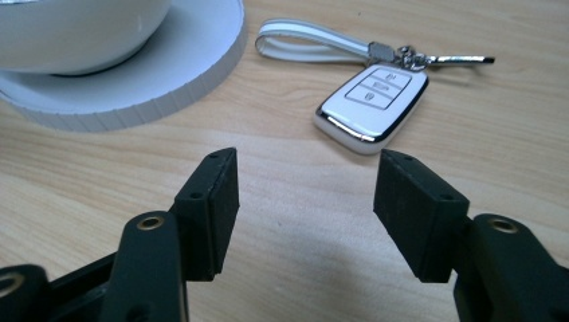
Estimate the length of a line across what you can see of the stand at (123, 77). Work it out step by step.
True size ≈ 13.9 cm
Opposite edges: (27, 117), (246, 27)
Apparent size = sqrt((246 - 27)^2 + (117 - 27)^2) = 237 px
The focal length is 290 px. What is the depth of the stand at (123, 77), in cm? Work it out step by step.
Distance from the camera = focal length * true size / apparent size = 290 * 13.9 / 237 = 17.0 cm
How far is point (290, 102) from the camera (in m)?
0.175
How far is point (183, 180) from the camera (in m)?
0.148
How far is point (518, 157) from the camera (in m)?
0.155
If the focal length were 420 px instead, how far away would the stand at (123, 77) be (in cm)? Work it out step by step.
Distance from the camera = focal length * true size / apparent size = 420 * 13.9 / 237 = 24.6 cm
